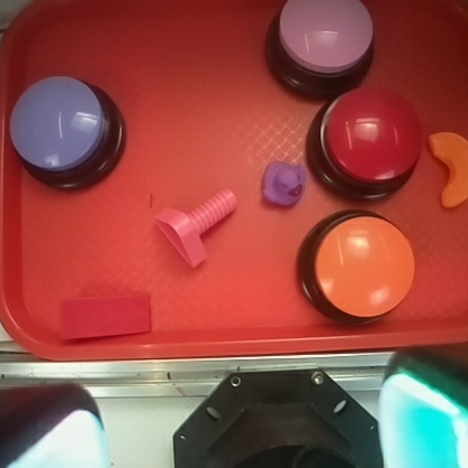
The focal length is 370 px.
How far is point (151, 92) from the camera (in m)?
0.305
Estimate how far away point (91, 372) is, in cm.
29.2
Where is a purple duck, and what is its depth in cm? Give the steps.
Position in the image: (283, 179)
Edge pixels: (263, 181), (304, 185)
Size in the image = sqrt((304 - 263)^2 + (185 - 181)^2) = 41 px
Real size: about 3.2 cm
Distance = focal length * real size / size in the image = 370 * 3.2 / 41 = 28.9 cm
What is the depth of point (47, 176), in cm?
28.0
